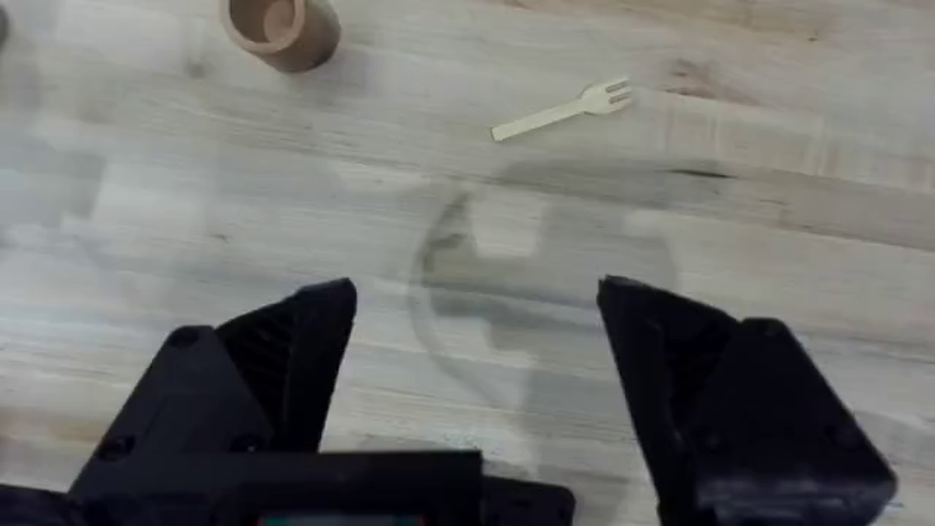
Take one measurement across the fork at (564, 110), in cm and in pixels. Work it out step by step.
True span ~ 11.4 cm
Endpoints: (491, 133), (632, 89)
Span in the image = sqrt((632 - 491)**2 + (133 - 89)**2) = 148 px
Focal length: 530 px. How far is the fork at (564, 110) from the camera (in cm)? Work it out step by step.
Distance from the camera = focal length * true span / span in the image = 530 * 11.4 / 148 = 40.8 cm
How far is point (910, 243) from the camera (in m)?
0.425
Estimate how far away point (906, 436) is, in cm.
44.2
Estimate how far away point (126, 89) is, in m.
0.419
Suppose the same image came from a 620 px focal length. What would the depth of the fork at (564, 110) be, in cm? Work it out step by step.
Distance from the camera = focal length * true span / span in the image = 620 * 11.4 / 148 = 47.8 cm
